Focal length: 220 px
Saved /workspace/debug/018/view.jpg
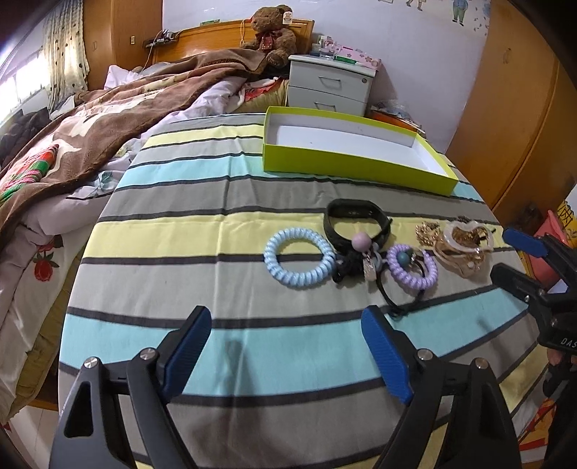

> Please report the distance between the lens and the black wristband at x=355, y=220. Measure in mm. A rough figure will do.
203 mm
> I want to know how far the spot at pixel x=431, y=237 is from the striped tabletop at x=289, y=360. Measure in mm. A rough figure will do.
188 mm
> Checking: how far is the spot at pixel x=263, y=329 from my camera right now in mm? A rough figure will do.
136 mm
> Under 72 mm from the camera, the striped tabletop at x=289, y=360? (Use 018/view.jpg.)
nope
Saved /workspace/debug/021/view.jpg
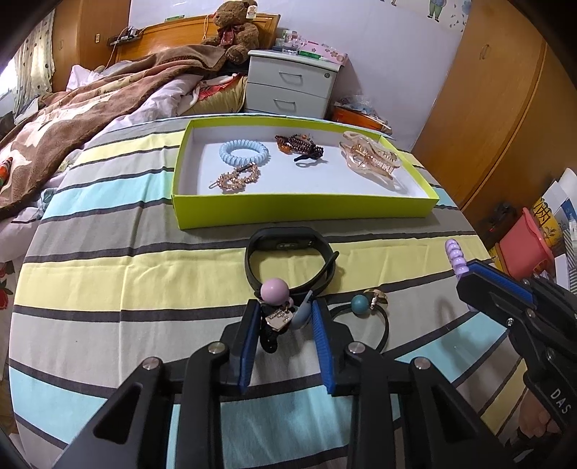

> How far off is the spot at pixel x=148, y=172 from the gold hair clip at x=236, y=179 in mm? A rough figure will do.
99 mm
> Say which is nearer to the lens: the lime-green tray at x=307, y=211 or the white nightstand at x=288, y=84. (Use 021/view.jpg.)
the lime-green tray
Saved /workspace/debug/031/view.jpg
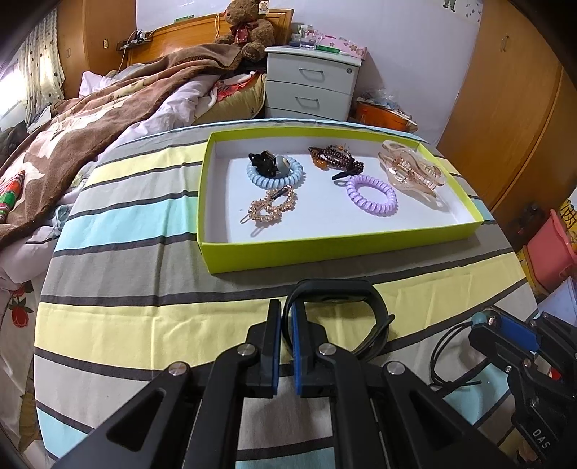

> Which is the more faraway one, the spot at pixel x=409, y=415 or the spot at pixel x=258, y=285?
the spot at pixel x=258, y=285
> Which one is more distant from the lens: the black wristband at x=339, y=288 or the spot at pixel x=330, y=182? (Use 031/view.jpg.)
the spot at pixel x=330, y=182
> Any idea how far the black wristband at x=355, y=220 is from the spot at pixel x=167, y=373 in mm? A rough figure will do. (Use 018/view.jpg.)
192 mm
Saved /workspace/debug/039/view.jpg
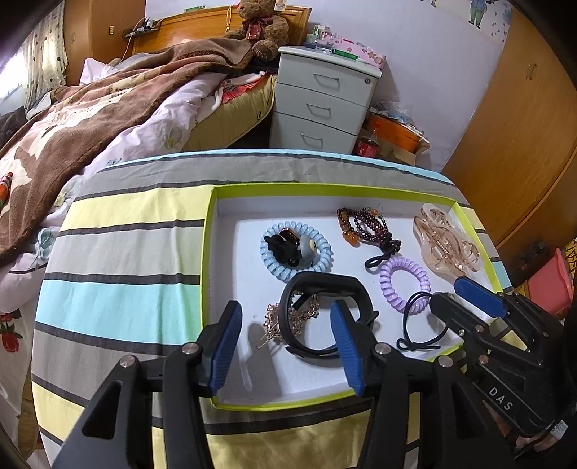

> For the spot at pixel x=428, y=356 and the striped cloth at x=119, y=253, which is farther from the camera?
the striped cloth at x=119, y=253
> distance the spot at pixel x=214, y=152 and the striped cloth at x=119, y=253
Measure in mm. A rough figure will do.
154 mm
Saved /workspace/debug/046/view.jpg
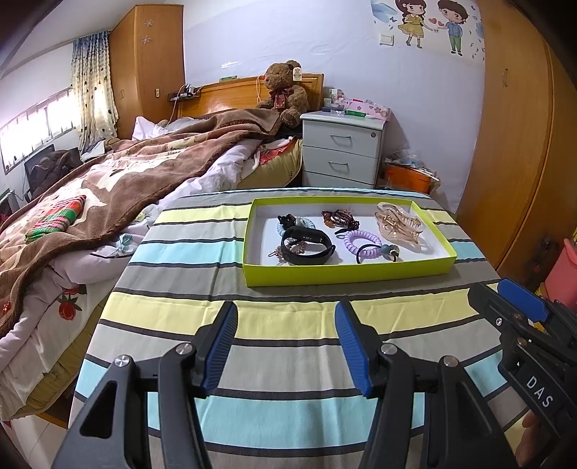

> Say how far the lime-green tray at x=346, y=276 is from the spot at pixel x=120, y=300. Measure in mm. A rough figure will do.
276 mm
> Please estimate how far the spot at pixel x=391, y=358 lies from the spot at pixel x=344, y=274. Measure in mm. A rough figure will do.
167 mm
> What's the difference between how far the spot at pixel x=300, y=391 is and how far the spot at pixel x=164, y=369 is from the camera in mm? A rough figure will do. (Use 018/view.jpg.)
49 mm
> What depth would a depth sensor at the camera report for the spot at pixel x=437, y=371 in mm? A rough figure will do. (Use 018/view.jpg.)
60 mm
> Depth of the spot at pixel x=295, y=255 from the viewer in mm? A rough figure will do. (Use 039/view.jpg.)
151 mm
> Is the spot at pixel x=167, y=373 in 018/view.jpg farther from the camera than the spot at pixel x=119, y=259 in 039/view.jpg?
nope
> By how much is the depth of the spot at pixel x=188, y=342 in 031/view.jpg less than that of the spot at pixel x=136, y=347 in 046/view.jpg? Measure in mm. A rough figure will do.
57 mm
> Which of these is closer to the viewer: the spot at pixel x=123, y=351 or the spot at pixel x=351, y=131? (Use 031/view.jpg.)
the spot at pixel x=123, y=351
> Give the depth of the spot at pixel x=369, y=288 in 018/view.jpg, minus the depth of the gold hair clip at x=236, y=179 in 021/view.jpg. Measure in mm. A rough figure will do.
-35 mm
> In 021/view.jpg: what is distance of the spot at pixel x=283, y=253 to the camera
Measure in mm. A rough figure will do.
164 mm
